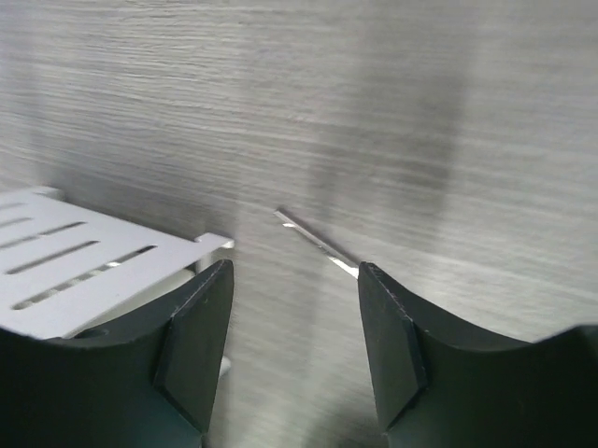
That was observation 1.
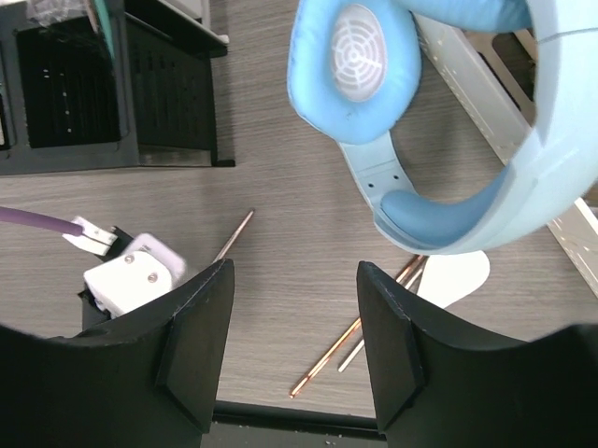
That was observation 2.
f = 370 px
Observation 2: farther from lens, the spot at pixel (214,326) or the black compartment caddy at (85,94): The black compartment caddy at (85,94).
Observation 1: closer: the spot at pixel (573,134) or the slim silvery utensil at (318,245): The spot at pixel (573,134).
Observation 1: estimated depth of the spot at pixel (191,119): 0.226 m.
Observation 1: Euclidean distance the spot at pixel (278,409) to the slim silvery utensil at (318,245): 0.139 m.
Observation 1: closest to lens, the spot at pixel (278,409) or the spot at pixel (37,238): The spot at pixel (37,238).
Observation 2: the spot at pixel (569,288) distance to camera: 0.280 m.
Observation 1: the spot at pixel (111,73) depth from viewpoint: 0.241 m.
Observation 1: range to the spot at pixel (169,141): 0.238 m.
